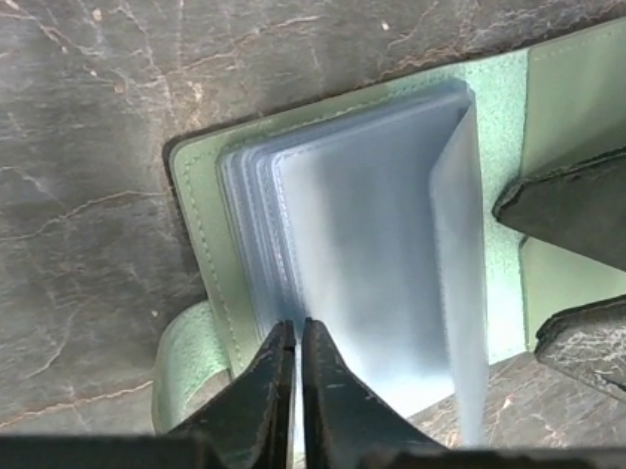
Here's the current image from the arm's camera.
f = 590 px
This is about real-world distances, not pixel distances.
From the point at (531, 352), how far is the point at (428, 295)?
6.1 cm
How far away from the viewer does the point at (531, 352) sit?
21.7 cm
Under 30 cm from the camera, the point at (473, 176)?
yep
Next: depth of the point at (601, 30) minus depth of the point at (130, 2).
5.8 cm
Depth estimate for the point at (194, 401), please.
16.1 cm
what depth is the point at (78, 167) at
12.6 cm
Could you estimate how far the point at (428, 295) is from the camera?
18.4 cm
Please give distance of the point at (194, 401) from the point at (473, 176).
10.4 cm
